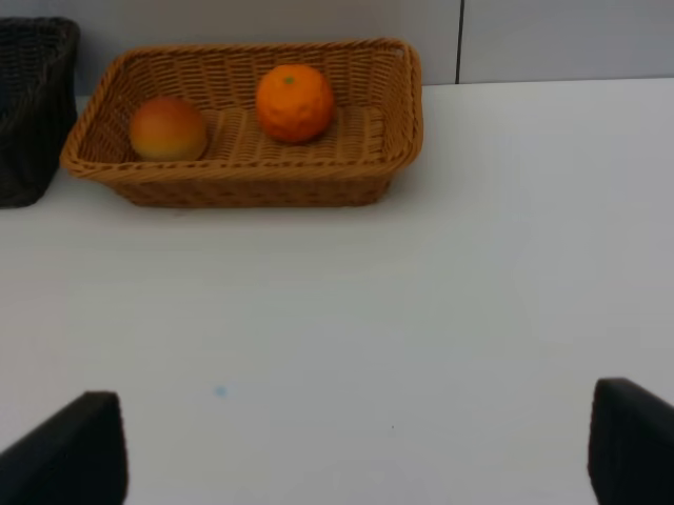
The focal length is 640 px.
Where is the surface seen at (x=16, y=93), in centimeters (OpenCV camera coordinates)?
(-31.3, -15.6, 62.8)

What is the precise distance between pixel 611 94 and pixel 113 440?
2.068ft

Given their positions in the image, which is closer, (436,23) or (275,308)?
(275,308)

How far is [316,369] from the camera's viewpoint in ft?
1.457

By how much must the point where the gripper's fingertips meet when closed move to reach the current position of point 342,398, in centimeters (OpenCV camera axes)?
(0.0, 6.7, 30.8)

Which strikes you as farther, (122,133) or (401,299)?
(122,133)

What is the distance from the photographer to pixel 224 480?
39.7cm

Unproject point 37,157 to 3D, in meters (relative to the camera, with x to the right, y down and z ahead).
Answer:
(-0.258, -0.083, 0.553)

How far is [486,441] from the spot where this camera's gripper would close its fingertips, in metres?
0.308

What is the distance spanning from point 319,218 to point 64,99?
0.846ft

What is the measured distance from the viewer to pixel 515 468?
38.9 centimetres

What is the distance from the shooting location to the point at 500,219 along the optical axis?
528 mm

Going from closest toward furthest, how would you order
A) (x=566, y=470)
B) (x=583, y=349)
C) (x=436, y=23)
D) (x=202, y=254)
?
1. (x=566, y=470)
2. (x=583, y=349)
3. (x=202, y=254)
4. (x=436, y=23)

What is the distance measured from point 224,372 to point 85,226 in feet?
0.673

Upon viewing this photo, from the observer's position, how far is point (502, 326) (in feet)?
1.503

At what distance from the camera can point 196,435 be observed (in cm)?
41.8

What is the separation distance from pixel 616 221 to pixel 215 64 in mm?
383

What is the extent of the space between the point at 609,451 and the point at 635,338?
1.196ft

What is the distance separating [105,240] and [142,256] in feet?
0.133

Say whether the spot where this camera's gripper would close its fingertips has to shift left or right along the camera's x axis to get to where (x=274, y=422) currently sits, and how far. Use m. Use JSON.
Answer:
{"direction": "left", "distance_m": 0.045}

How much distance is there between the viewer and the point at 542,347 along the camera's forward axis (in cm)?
44.4

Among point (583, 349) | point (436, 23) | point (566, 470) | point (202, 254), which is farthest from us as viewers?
point (436, 23)

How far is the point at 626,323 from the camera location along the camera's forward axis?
45.3 cm

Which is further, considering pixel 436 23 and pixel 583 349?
pixel 436 23

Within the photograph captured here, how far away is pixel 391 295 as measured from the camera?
48.4cm

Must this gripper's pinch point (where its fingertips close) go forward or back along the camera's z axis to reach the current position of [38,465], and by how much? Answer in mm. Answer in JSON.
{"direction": "back", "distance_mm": 35}

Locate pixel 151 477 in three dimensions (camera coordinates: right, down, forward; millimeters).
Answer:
(-117, 139, 401)
